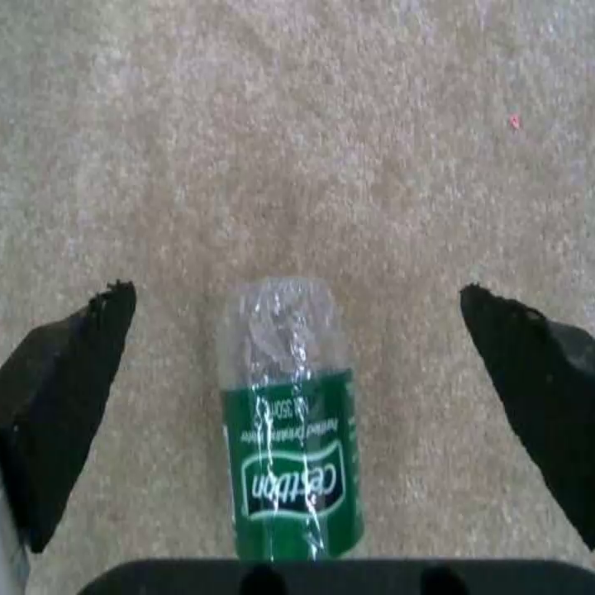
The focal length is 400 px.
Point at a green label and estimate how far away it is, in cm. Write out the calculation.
Location: (292, 437)
Edge pixels: (231, 473), (358, 462)
Size in the image = √((358 - 231)² + (473 - 462)²) = 127 px
Actual size ≈ 5.4 cm
Distance from the camera = focal length × actual size / size in the image = 400 × 5.4 / 127 = 17.0 cm
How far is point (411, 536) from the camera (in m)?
0.219
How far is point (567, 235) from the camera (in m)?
0.252
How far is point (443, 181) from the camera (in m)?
0.252
